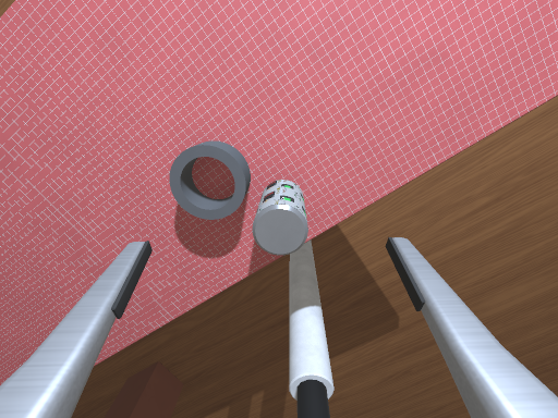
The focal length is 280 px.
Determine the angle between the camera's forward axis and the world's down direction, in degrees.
20
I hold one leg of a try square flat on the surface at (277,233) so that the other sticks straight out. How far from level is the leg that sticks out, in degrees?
90
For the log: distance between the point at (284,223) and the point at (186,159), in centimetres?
16.4
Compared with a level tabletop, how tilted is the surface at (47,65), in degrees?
0
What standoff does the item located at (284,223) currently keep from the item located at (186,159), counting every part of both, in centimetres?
2.3
